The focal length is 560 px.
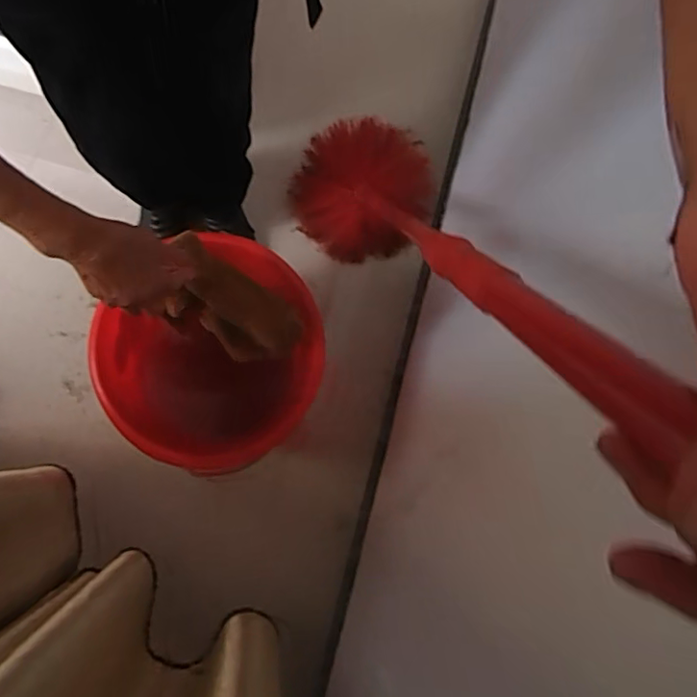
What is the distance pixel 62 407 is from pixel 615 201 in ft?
2.90

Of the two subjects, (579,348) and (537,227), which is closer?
(579,348)

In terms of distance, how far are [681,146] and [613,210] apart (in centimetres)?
51.3

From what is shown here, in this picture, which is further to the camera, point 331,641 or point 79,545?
point 331,641

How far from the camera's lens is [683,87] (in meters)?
0.20

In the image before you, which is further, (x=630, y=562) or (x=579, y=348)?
(x=579, y=348)

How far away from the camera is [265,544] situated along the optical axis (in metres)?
0.93

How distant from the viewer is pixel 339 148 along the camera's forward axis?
0.99m

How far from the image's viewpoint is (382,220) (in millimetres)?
1007

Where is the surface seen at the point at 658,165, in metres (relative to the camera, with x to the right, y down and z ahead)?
(0.300, -0.190, 0.615)

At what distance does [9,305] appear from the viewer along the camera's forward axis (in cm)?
94.6

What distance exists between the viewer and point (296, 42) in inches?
46.03

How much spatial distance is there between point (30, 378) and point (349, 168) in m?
0.69

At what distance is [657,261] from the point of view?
61.3 centimetres

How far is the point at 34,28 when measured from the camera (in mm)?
428

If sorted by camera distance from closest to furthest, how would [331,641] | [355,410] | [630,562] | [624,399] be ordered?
[630,562], [624,399], [331,641], [355,410]

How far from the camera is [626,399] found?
0.20m

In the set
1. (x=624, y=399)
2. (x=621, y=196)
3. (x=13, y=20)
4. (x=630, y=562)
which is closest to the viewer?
(x=630, y=562)

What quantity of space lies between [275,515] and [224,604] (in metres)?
0.15

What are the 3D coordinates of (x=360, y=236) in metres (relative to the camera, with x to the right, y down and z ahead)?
(0.014, -0.213, 1.048)

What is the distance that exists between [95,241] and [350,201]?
0.66 m

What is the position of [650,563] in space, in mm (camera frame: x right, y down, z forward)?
(76, 54, 180)

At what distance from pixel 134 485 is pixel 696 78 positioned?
35.80 inches
